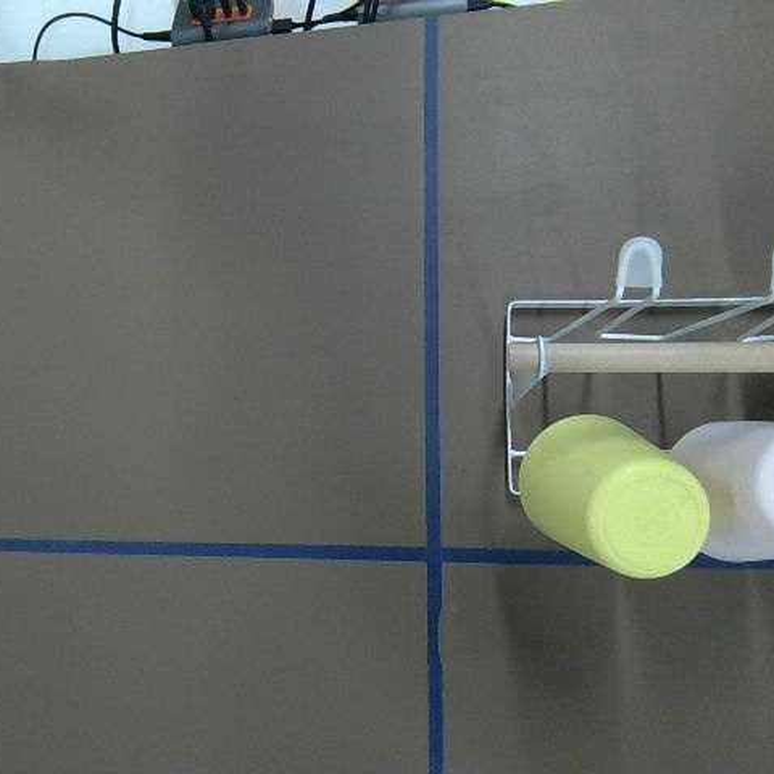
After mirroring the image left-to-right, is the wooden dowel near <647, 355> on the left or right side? left
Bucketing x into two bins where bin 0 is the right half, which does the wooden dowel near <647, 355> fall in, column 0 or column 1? column 0
